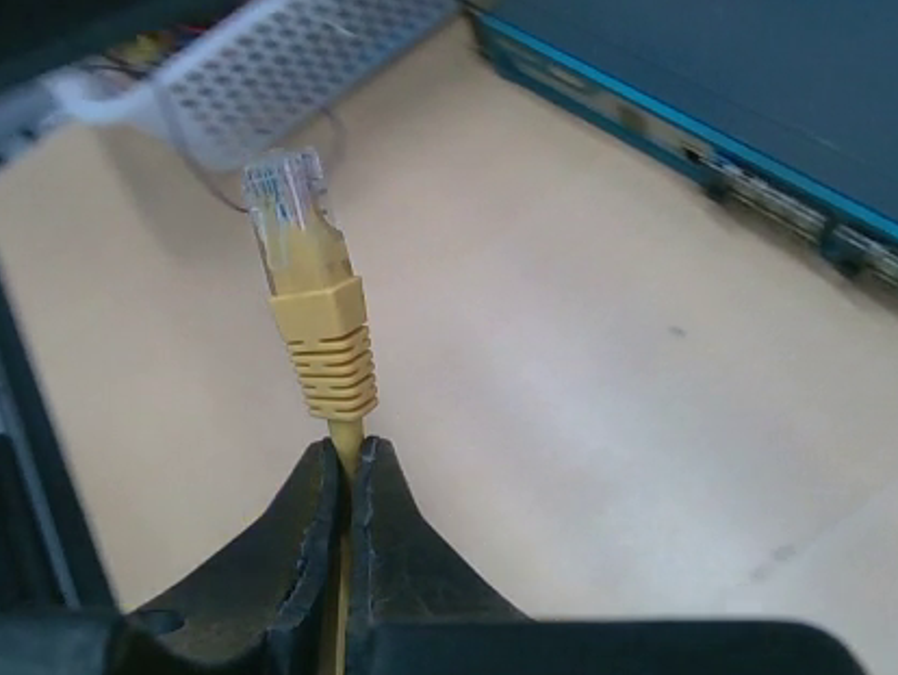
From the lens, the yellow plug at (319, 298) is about 13.1 cm away.
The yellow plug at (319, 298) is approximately 1.4 cm in width.
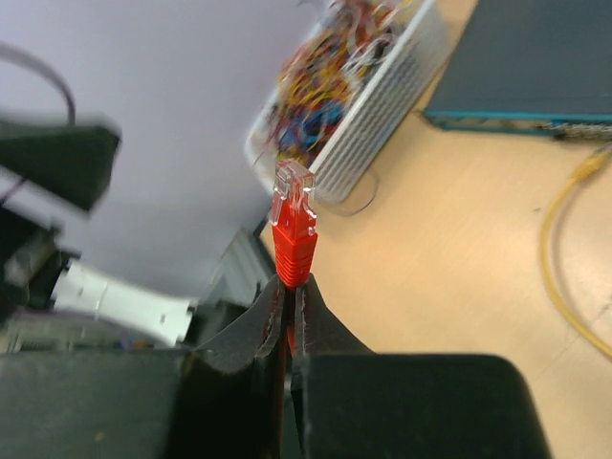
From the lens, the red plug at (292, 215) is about 10.9 cm away.
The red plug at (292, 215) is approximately 1.3 cm in width.
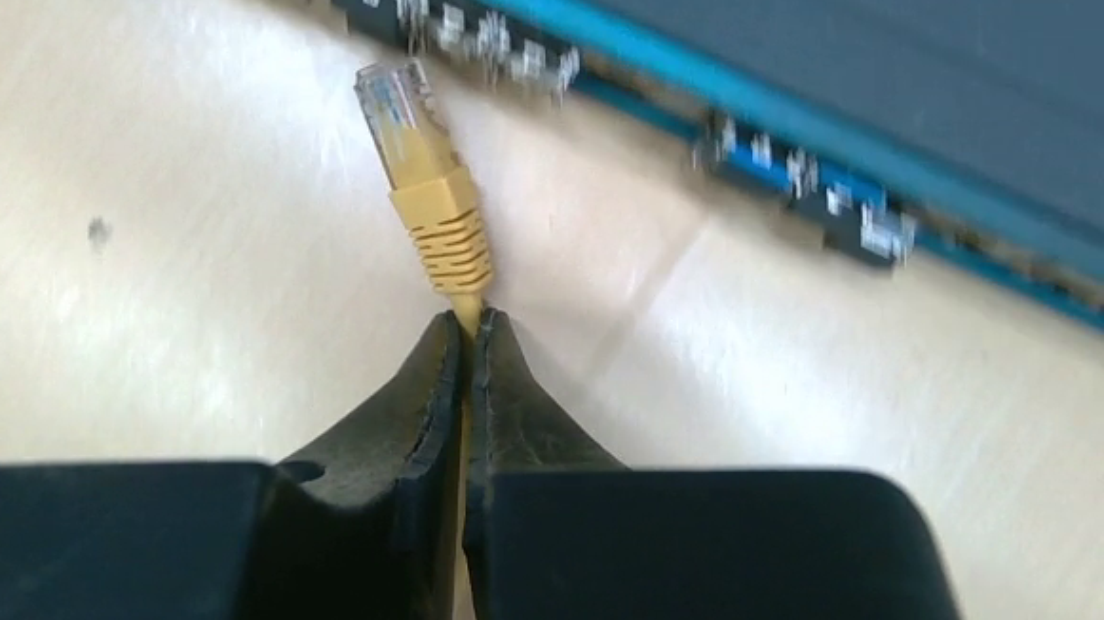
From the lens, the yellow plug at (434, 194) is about 13.1 cm away.
